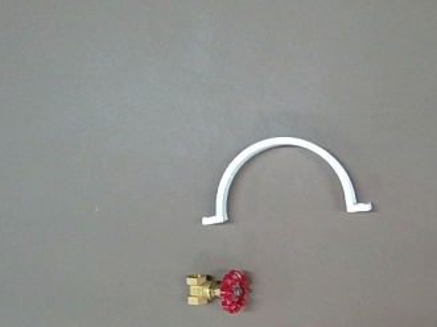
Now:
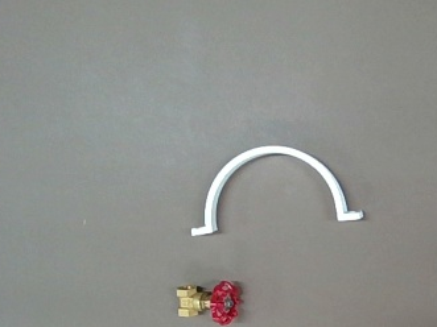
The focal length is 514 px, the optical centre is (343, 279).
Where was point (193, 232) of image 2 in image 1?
[204, 222]
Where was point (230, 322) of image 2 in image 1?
[239, 310]
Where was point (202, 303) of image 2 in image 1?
[212, 292]
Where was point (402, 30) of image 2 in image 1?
[413, 25]
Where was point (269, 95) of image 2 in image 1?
[282, 87]
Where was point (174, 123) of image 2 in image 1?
[187, 113]
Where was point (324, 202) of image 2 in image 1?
[333, 193]
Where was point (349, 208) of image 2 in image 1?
[358, 200]
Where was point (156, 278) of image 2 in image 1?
[166, 267]
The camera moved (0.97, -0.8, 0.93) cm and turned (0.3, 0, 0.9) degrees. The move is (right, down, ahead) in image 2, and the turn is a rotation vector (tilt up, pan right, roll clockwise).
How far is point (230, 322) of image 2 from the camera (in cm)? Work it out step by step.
In image 1: (239, 310)
Lens distortion: small
Without the rotation = (239, 310) rotated by (-0.3, 0, -0.9) degrees = (239, 314)
Shift in x = 239 - 230 = 9 px, too small to triangulate
Estimated depth ~ 61.2 cm
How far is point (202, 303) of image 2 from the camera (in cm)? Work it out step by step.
In image 1: (212, 292)
Lens distortion: small
Without the rotation = (212, 292) rotated by (-0.3, 0, -0.9) degrees = (212, 297)
Shift in x = 212 - 202 = 10 px
Pixels from centre = 212 - 343 = -131 px
Depth = (focal length * move right - pixels from centre * move ahead) / shift = (514 * 0.97 - (-131) * 0.93) / 10 = (498.58 - (-121.83)) / 10 = 620.41 / 10 = 62.0 cm
